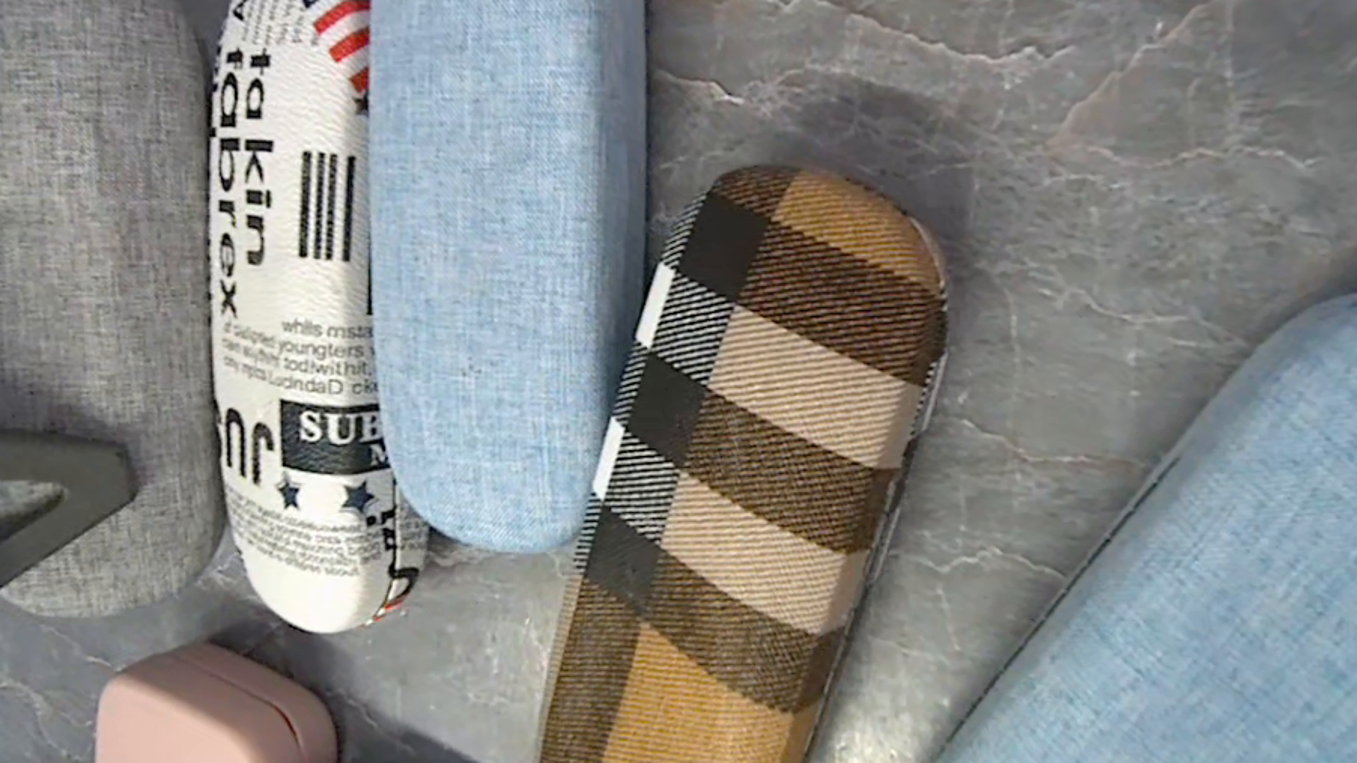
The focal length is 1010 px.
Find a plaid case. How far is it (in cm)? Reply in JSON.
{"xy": [783, 361], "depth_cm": 18.8}
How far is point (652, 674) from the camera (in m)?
0.206
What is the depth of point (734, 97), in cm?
22.7
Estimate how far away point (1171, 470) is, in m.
0.176
